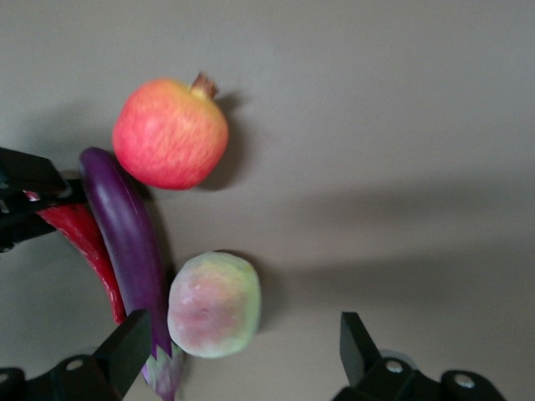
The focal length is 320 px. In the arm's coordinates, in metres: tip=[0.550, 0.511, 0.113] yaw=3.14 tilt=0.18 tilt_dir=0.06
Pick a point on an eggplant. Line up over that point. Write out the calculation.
Eggplant: pixel (114, 200)
Going straight down, the gripper lands at: (280, 254)
Error right in the picture: about -0.127 m
Error up in the picture: about 0.051 m
Picture right, in the arm's axes = (cos(yaw), sin(yaw)) = (cos(3.14), sin(3.14)) = (-1.000, 0.002)
Picture up, in the arm's axes = (-sin(yaw), cos(yaw)) = (-0.002, -1.000)
Move = error right * picture right + error up * picture up = -0.127 * (-1.000, 0.002) + 0.051 * (-0.002, -1.000) = (0.127, -0.051) m
Goal = tip + move = (0.550, 0.511) + (0.127, -0.051) = (0.677, 0.460) m
Length of the move = sqrt(0.127^2 + (-0.051)^2) = 0.137 m
Lined up to begin with (within 0.02 m)? 0.137 >= 0.02, so no
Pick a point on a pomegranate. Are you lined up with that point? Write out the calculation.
Pomegranate: pixel (170, 138)
Going straight down, the gripper lands at: (280, 254)
Error right in the picture: about -0.060 m
Error up in the picture: about 0.095 m
Picture right, in the arm's axes = (cos(yaw), sin(yaw)) = (cos(3.14), sin(3.14)) = (-1.000, 0.002)
Picture up, in the arm's axes = (-sin(yaw), cos(yaw)) = (-0.002, -1.000)
Move = error right * picture right + error up * picture up = -0.060 * (-1.000, 0.002) + 0.095 * (-0.002, -1.000) = (0.060, -0.095) m
Goal = tip + move = (0.550, 0.511) + (0.060, -0.095) = (0.610, 0.416) m
Length of the move = sqrt(0.060^2 + (-0.095)^2) = 0.112 m
Lined up (within 0.02 m)? 0.112 >= 0.02, so no
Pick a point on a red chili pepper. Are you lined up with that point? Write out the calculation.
Red chili pepper: pixel (73, 220)
Going straight down, the gripper lands at: (280, 254)
Error right in the picture: about -0.164 m
Error up in the picture: about 0.034 m
Picture right, in the arm's axes = (cos(yaw), sin(yaw)) = (cos(3.14), sin(3.14)) = (-1.000, 0.002)
Picture up, in the arm's axes = (-sin(yaw), cos(yaw)) = (-0.002, -1.000)
Move = error right * picture right + error up * picture up = -0.164 * (-1.000, 0.002) + 0.034 * (-0.002, -1.000) = (0.164, -0.034) m
Goal = tip + move = (0.550, 0.511) + (0.164, -0.034) = (0.714, 0.477) m
Length of the move = sqrt(0.164^2 + (-0.034)^2) = 0.167 m
Lined up (within 0.02 m)? 0.167 >= 0.02, so no
